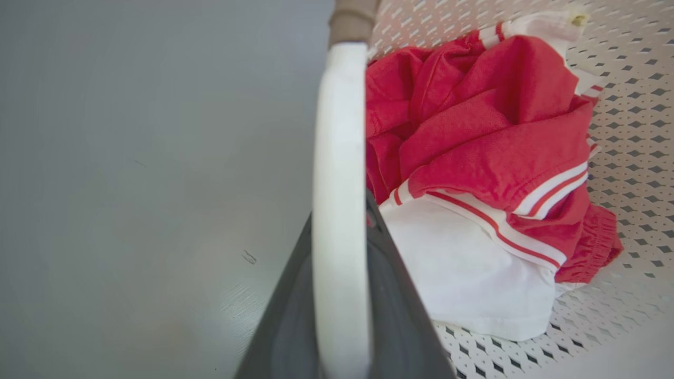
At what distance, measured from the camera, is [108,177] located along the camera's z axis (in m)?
0.315

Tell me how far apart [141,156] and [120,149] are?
2.8 centimetres

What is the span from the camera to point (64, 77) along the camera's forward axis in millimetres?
304

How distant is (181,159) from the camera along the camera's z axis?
1.085ft

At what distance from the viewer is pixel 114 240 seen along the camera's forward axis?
0.305 metres

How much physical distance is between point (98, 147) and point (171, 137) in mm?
91

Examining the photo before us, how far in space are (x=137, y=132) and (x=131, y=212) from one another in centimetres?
10.3

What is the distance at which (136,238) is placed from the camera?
30.9 centimetres

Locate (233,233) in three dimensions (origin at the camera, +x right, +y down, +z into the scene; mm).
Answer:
(-131, 67, 324)

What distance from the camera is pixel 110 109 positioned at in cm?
31.6

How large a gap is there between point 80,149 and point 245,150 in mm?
206

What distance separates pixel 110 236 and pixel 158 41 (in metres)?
0.255

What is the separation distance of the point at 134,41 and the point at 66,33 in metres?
0.085

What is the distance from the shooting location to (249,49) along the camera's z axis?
0.333 metres

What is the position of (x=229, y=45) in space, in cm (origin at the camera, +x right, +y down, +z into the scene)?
(-14.1, -18.0, 33.5)

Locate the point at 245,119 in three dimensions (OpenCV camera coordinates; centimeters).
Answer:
(-11.8, -8.0, 33.4)

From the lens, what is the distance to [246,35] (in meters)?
0.335

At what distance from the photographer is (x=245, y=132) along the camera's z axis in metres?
0.334
